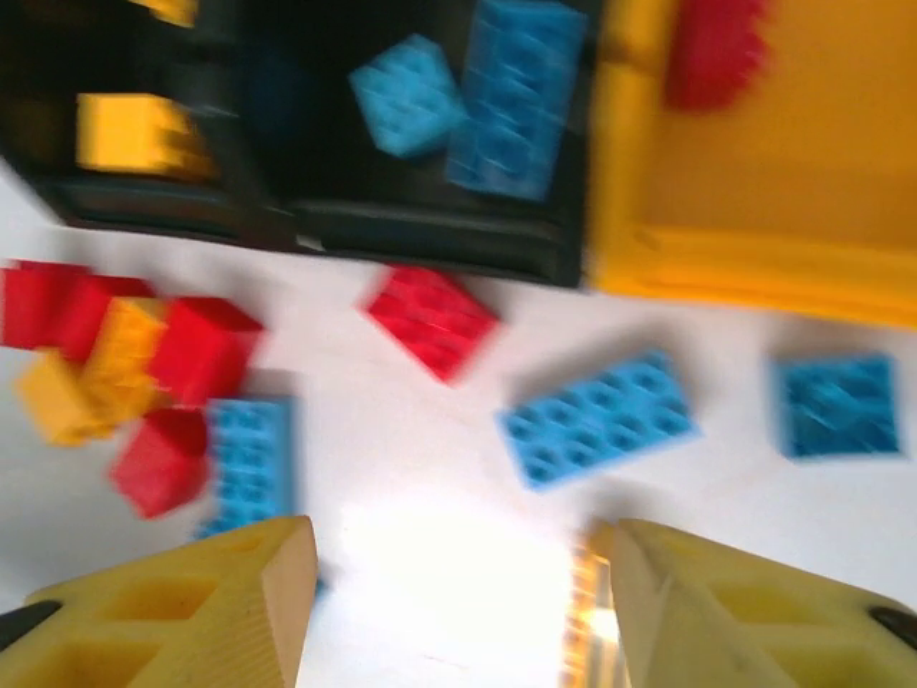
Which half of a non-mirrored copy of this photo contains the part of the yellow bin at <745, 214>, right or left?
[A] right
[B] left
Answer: [A] right
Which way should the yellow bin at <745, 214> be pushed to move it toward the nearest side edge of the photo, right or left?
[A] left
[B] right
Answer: [B] right
